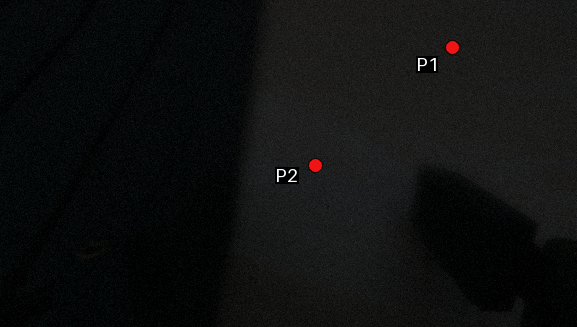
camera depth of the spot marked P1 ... 14.6 centimeters.
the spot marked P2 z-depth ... 11.8 centimeters.
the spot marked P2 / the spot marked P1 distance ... 9.6 centimeters.
